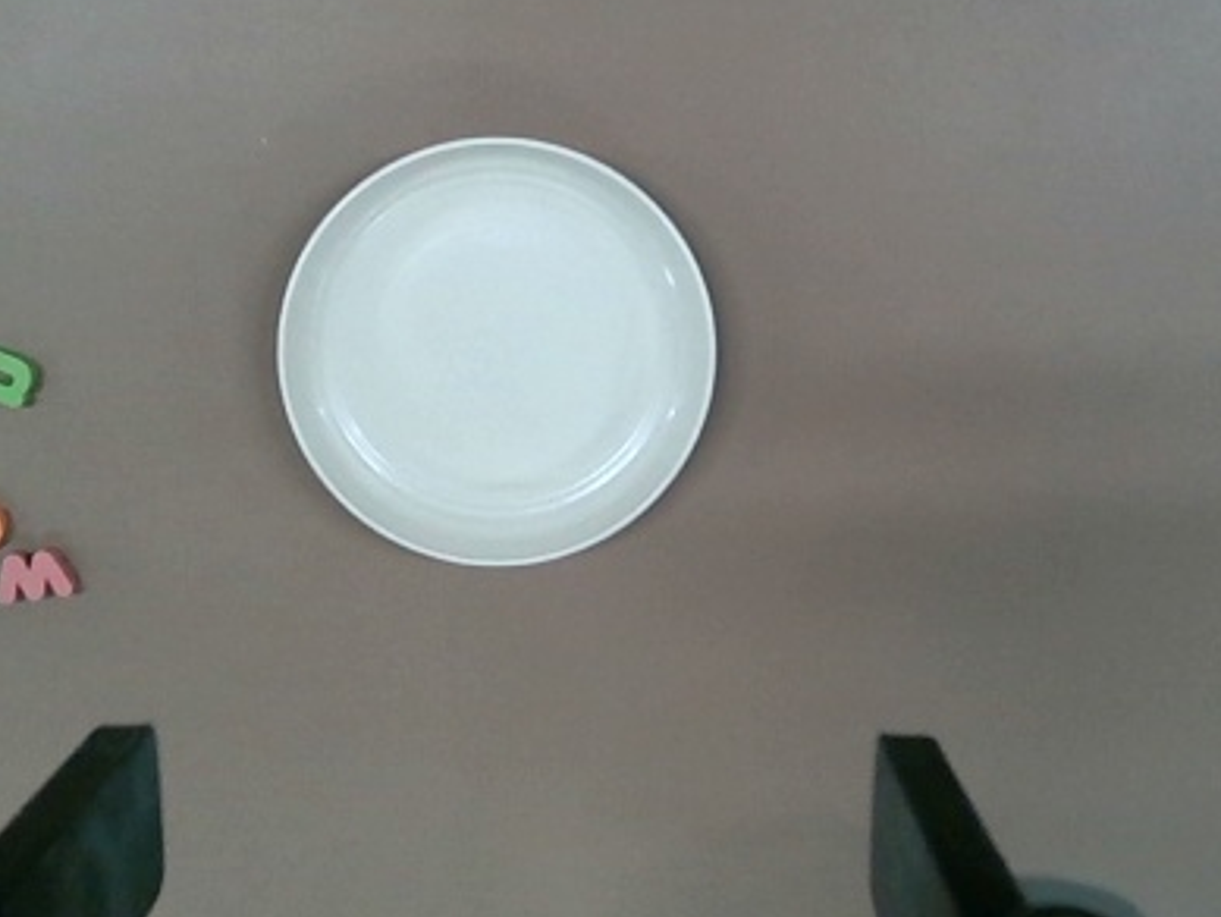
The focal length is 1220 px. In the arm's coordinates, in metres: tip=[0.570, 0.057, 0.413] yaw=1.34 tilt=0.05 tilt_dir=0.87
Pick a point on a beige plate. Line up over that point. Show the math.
Beige plate: pixel (497, 350)
Going straight down, the gripper lands at: (536, 326)
Gap right in the image: about -0.019 m
Gap up in the image: about -0.011 m
Image right, in the arm's axes = (cos(yaw), sin(yaw)) = (cos(1.34), sin(1.34)) = (0.229, 0.973)
Image up, in the arm's axes = (-sin(yaw), cos(yaw)) = (-0.973, 0.229)
Move = gap right * image right + gap up * image up = -0.019 * (0.229, 0.973) + (-0.011) * (-0.973, 0.229) = (0.006, -0.021) m
Goal = tip + move = (0.570, 0.057) + (0.006, -0.021) = (0.576, 0.036) m
Distance to move = sqrt(0.006^2 + (-0.021)^2) = 0.022 m
Lined up before moving (within 0.02 m)? 0.022 >= 0.02, so no
